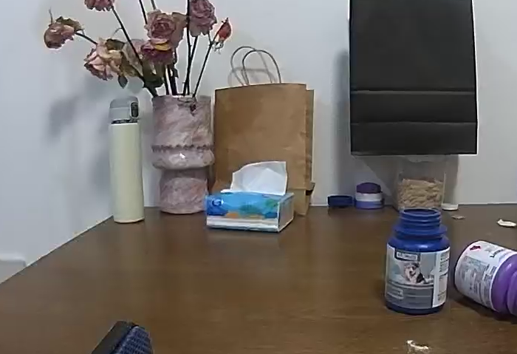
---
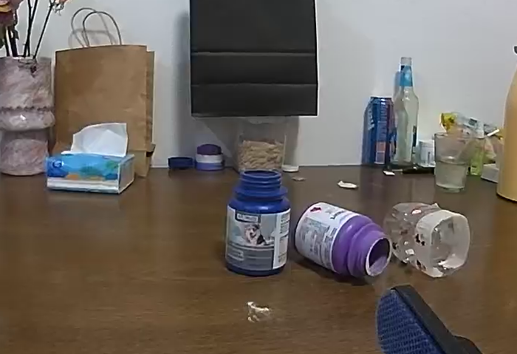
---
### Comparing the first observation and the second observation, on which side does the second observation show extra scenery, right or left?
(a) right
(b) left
(a) right

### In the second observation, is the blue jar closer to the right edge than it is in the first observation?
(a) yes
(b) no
(b) no

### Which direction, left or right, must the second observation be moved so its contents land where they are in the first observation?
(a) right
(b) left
(a) right

